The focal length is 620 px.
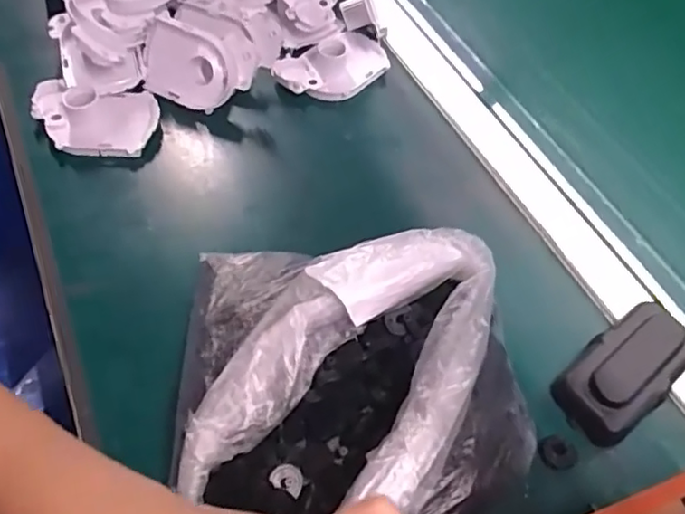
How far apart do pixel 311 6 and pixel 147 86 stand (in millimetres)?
171

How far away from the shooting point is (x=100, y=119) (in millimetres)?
490

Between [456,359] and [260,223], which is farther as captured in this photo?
[260,223]

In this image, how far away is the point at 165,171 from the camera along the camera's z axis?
493mm

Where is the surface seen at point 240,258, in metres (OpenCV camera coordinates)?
(-0.070, 0.001, 0.423)

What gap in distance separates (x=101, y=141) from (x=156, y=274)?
0.126 meters

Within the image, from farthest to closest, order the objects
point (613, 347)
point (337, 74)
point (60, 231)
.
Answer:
point (337, 74)
point (60, 231)
point (613, 347)

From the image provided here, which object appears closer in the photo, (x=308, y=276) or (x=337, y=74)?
(x=308, y=276)

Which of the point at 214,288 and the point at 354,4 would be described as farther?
the point at 354,4

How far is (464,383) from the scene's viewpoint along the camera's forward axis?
13.38 inches

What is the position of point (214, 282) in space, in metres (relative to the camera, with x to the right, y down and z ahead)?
(-0.084, 0.017, 0.408)

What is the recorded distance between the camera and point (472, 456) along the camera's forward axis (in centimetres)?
34.3

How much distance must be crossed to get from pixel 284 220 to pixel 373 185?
7.5 cm

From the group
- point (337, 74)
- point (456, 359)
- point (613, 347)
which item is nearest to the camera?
point (456, 359)

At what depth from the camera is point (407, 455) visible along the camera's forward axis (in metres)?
0.324

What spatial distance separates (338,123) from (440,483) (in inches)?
12.32

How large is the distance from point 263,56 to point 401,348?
273mm

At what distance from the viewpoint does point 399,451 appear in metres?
0.327

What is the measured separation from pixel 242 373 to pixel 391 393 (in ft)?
0.315

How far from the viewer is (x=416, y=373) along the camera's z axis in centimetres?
35.2

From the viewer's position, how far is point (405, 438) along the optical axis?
330 millimetres

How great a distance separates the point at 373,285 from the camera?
0.361m

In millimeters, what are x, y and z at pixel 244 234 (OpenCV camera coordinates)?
(-73, -17, 464)
